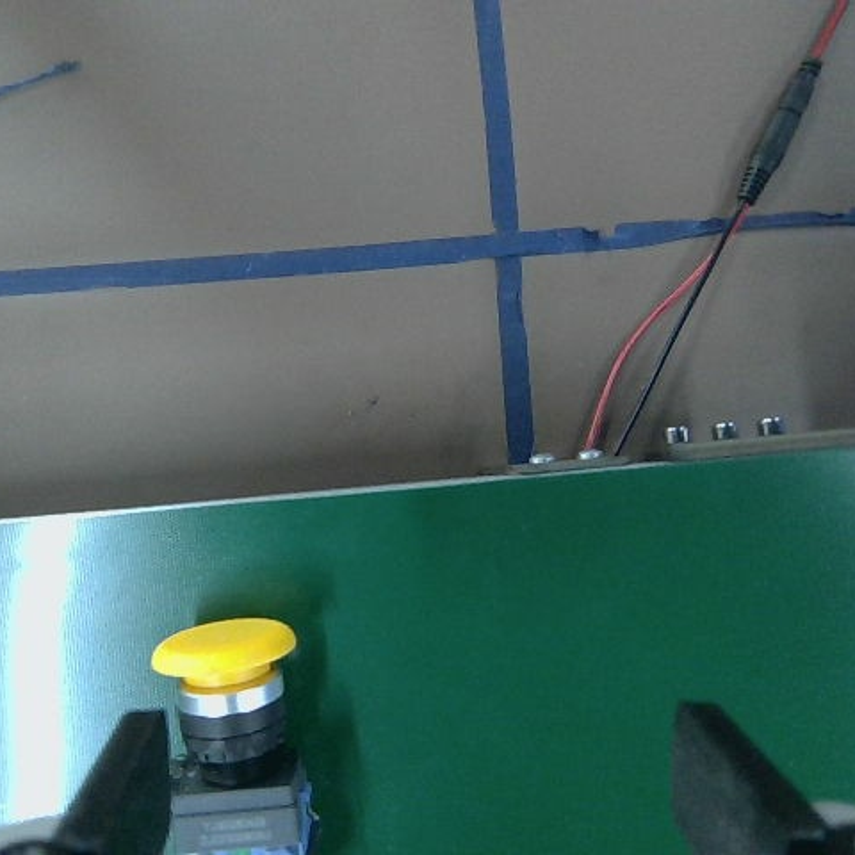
Q1. my fingertips and the yellow mushroom button, less than 1 in apart?
A1. No.

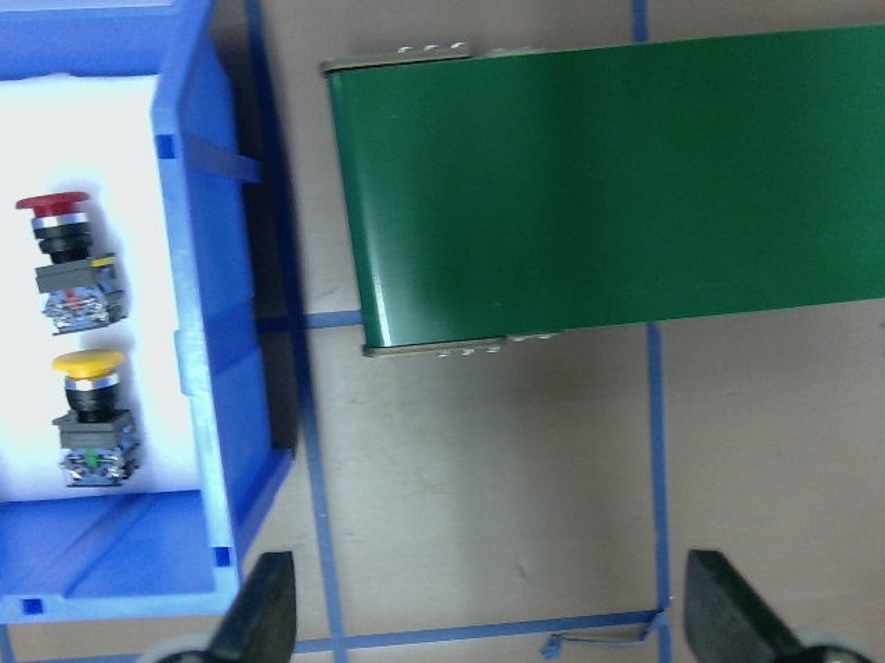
Q2. my fingertips and the yellow mushroom button located at (87,365), less than 20 in apart?
A2. Yes.

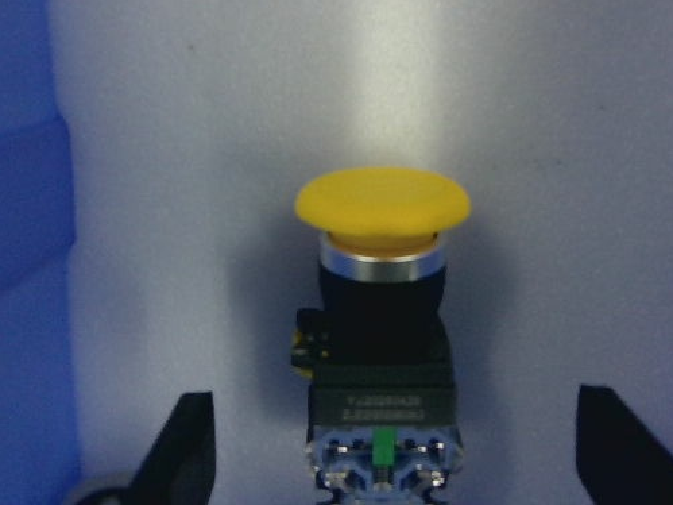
Q3. my fingertips and the yellow mushroom button, less than 1.2 in apart?
A3. No.

